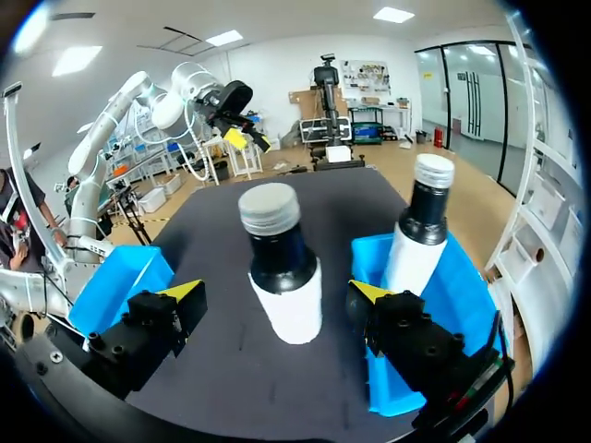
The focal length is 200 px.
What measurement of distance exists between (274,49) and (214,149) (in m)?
2.678

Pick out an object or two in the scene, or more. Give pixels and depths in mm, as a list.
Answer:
- bottle [295,314]: 167 mm

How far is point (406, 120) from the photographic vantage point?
3.539 m

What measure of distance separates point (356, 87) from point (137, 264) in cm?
464.0

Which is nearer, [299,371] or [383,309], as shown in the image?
[383,309]

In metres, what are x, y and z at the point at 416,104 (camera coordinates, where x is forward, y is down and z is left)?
(3.347, -2.692, -3.160)

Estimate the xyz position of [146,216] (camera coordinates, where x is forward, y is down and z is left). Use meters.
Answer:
(2.399, 0.004, 2.075)

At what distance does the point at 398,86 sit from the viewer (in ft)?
10.461

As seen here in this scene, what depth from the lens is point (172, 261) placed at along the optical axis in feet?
1.251

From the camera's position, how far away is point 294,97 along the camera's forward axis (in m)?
3.510

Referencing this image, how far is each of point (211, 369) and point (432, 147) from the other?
4543mm

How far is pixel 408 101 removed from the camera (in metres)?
3.237

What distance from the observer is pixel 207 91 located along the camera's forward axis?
1.163 ft

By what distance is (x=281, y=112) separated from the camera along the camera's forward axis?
384.5cm

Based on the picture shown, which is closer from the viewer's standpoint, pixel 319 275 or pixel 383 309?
pixel 383 309

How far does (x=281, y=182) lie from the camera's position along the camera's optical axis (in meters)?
0.634

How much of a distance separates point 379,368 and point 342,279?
179 millimetres
